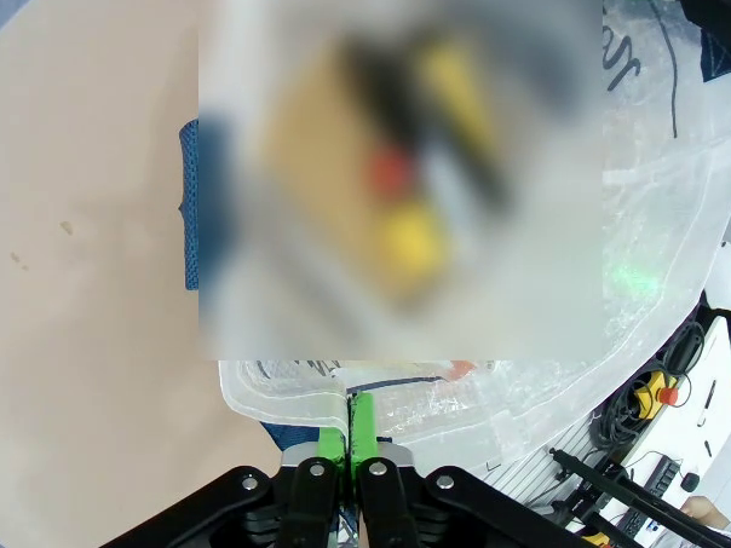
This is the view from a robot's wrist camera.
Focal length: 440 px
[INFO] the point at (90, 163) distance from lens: 30.4cm.
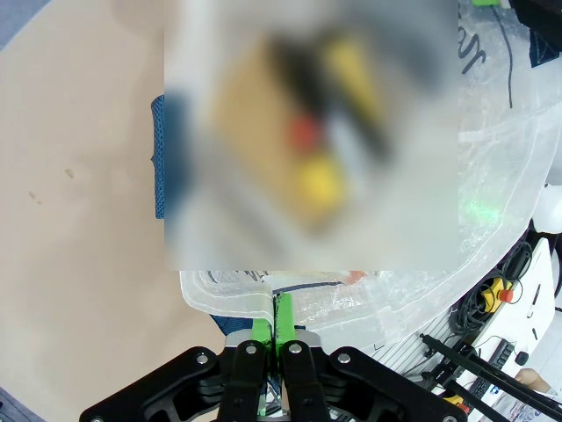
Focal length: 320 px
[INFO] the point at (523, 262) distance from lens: 82.3cm.
